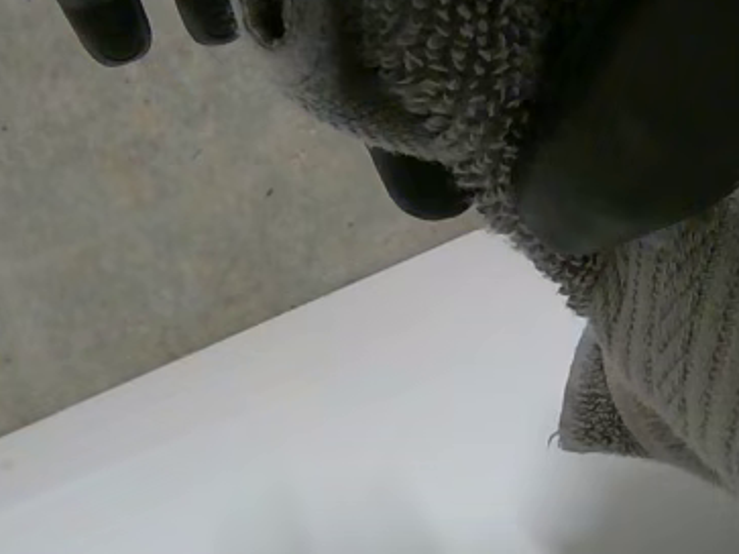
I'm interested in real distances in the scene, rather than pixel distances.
[INFO] the spot at pixel (35, 532) ↔ the spot at pixel (393, 231) distance: 0.36m
[INFO] the spot at pixel (283, 371) ↔ the spot at pixel (646, 552) distance: 0.33m
[INFO] the spot at pixel (308, 141) ↔ the spot at pixel (442, 302) distance: 0.18m
[INFO] shallower of the spot at pixel (283, 371) and the spot at pixel (393, 231): the spot at pixel (283, 371)
[INFO] estimated depth of the spot at pixel (35, 532): 0.51m
